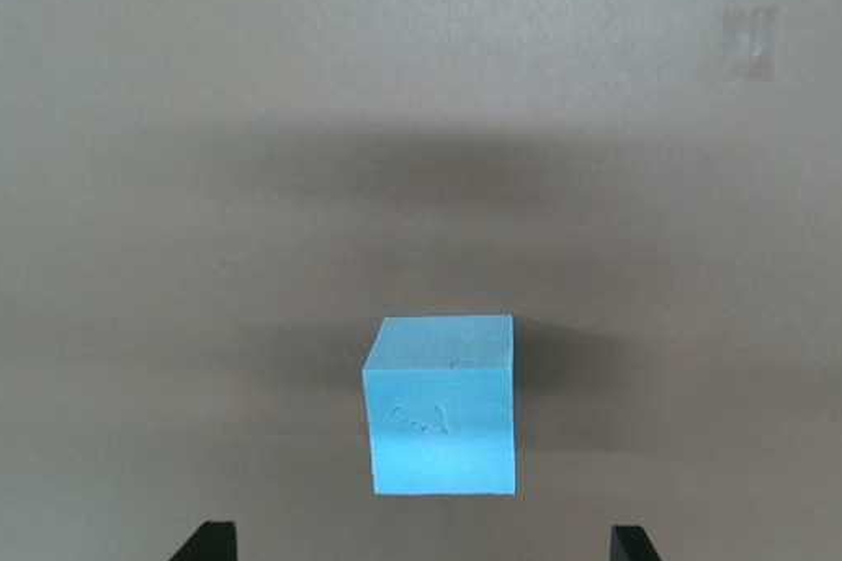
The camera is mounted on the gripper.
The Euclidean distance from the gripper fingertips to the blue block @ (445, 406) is 81 mm.
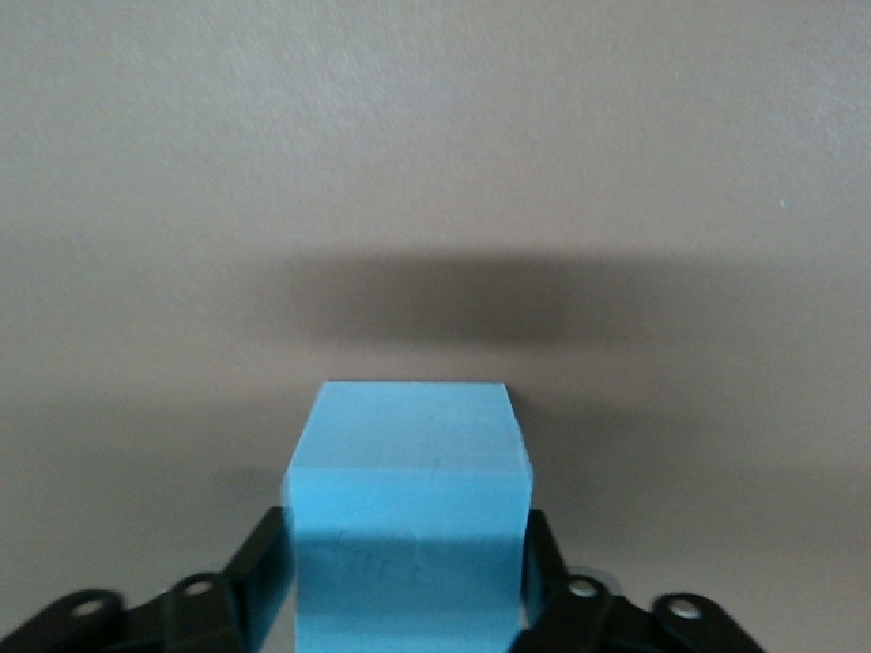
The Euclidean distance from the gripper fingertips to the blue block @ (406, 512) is 37 mm.
